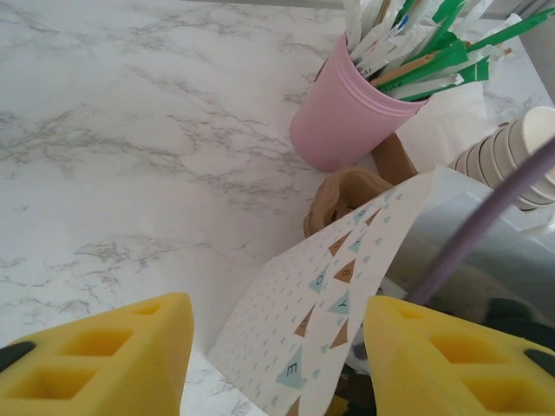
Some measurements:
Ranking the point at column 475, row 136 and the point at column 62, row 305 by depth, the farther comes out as the point at column 475, row 136.
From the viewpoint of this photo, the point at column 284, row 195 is 41.6cm away.
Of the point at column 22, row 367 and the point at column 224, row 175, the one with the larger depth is the point at column 224, row 175.
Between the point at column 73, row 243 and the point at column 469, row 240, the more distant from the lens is the point at column 73, row 243.
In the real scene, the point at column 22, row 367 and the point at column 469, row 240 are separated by 12.0cm, point to point.
